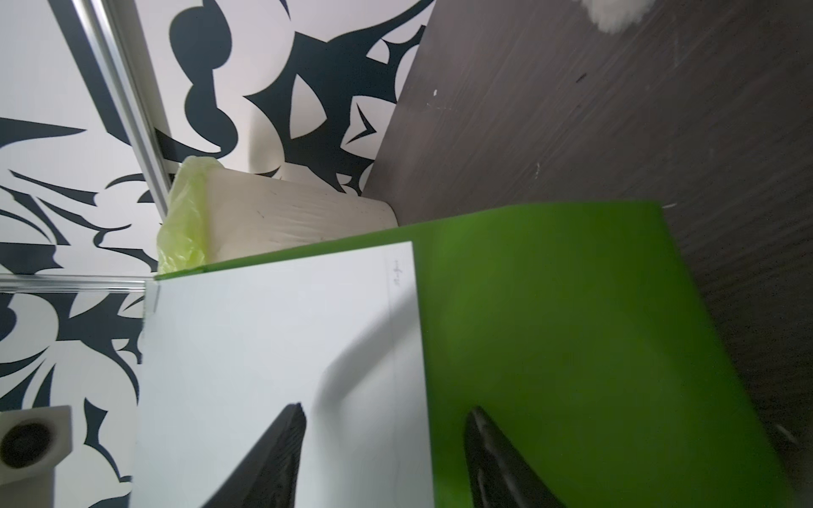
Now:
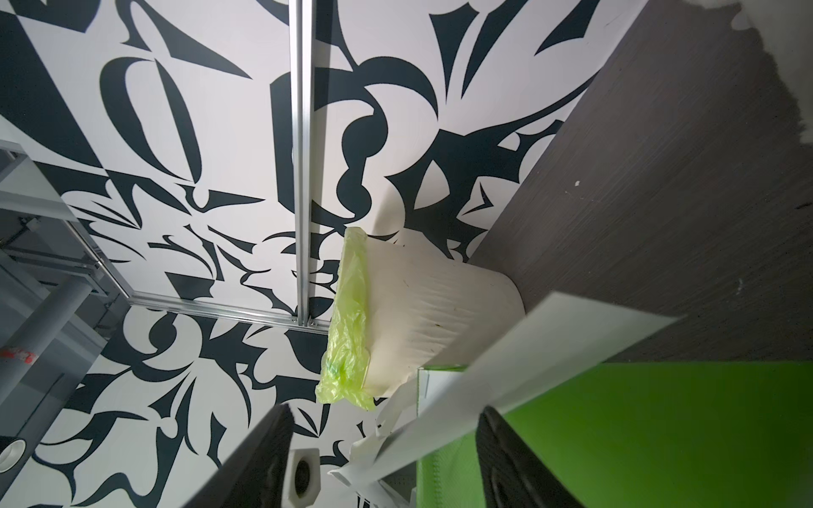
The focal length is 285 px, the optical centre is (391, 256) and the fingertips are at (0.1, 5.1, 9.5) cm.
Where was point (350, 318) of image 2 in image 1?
[180, 258]
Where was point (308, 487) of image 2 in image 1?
[46, 450]
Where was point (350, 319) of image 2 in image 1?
[180, 258]
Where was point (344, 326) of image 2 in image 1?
[173, 267]
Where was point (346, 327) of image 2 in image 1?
[175, 268]
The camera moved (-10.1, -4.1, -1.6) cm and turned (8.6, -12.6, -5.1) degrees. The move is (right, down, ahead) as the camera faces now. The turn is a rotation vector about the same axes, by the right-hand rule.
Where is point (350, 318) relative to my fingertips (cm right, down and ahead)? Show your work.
In image 1: (180, 258)
Lens distortion: small
Corrected for the turn = (180, 258) rotated by (-8.6, 12.6, 5.1) degrees = (262, 284)
Disparity in x = 262 - 350 = -88 px
Pixels from centre = 262 - 391 = -129 px
Depth = (focal length * move right - pixels from centre * move ahead) / disparity = (285 * (-10.1) - (-129) * (-1.6)) / (-88) = (-2878.5 - 206.4) / (-88) = -3084.9 / (-88) = 35.1 cm
Right of the camera ≈ -5.1 cm
Down from the camera ≈ 7.2 cm
From the fingertips = (right, down, depth) - fingertips = (-5.1, 7.2, 35.1) - (0.1, 5.1, 9.5) = (-5.2, 2.1, 25.6) cm
Is that point where the fingertips would close? no
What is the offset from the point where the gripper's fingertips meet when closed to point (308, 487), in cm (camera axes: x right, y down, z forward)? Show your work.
In image 1: (46, 450)
Lens distortion: small
Corrected for the turn = (46, 450) rotated by (-8.6, 12.6, 5.1) degrees = (132, 441)
Disparity in x = 132 - 308 = -176 px
Pixels from centre = 132 - 391 = -259 px
Depth = (focal length * move right - pixels from centre * move ahead) / disparity = (285 * (-10.1) - (-259) * (-1.6)) / (-176) = (-2878.5 - 414.4) / (-176) = -3292.9 / (-176) = 18.7 cm
Right of the camera ≈ -5.4 cm
Down from the camera ≈ 14.2 cm
From the fingertips = (right, down, depth) - fingertips = (-5.4, 14.2, 18.7) - (0.1, 5.1, 9.5) = (-5.5, 9.1, 9.2) cm
Is that point where the fingertips would close? no
